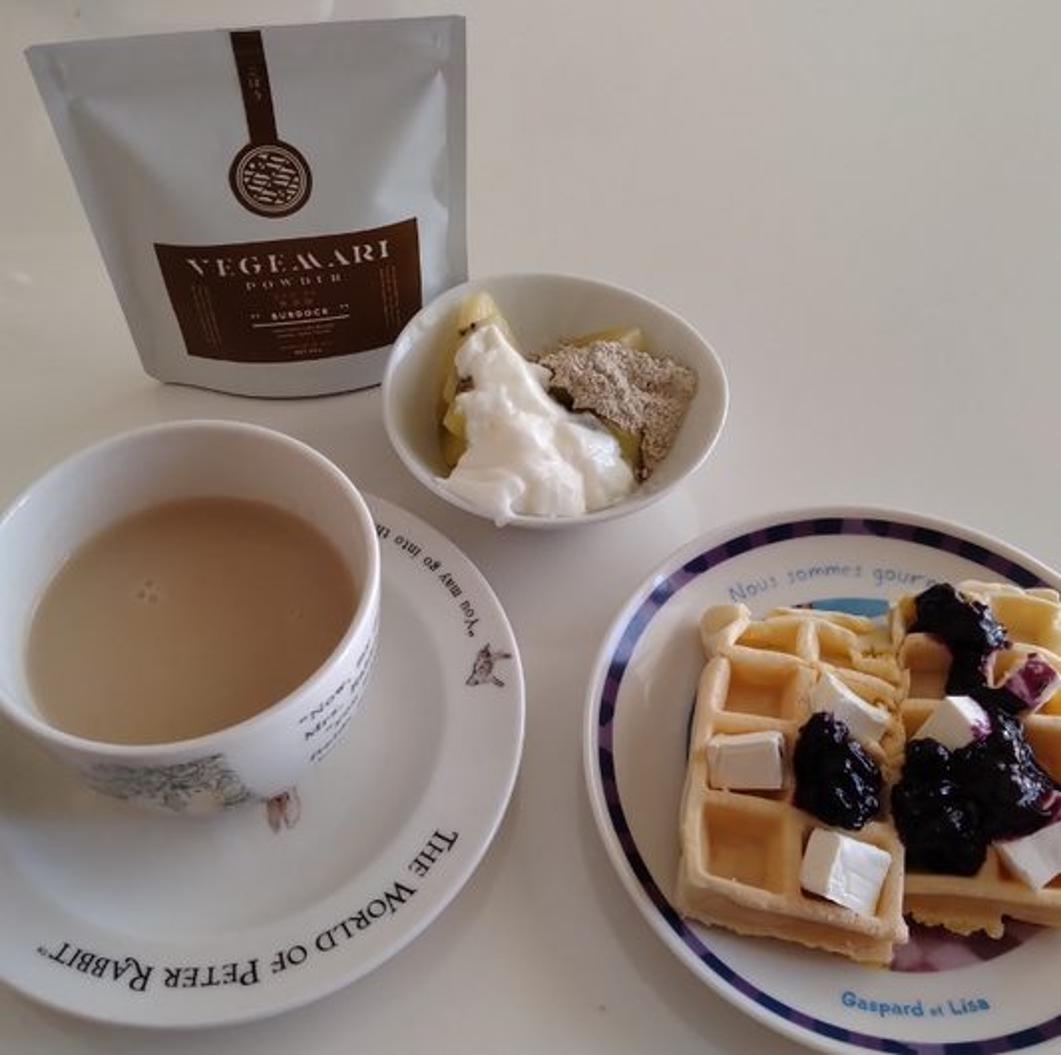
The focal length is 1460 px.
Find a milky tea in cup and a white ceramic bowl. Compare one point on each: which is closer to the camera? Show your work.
Milky tea in cup: at (186, 620), depth ≈ 40.6 cm
White ceramic bowl: at (534, 331), depth ≈ 51.6 cm
Depths: 40.6 < 51.6
Closer: milky tea in cup
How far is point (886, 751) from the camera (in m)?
0.401
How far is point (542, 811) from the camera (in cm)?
41.4
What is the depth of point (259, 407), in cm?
50.9
